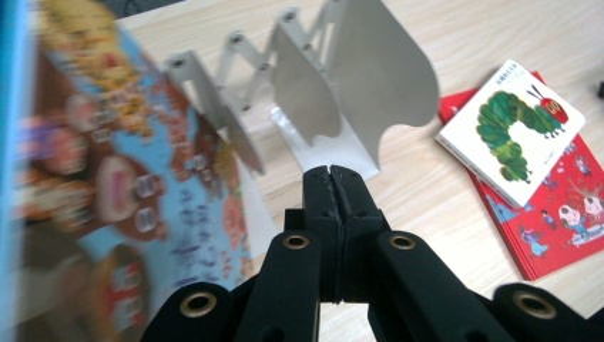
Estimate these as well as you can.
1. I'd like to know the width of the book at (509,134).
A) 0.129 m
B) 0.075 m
A) 0.129 m
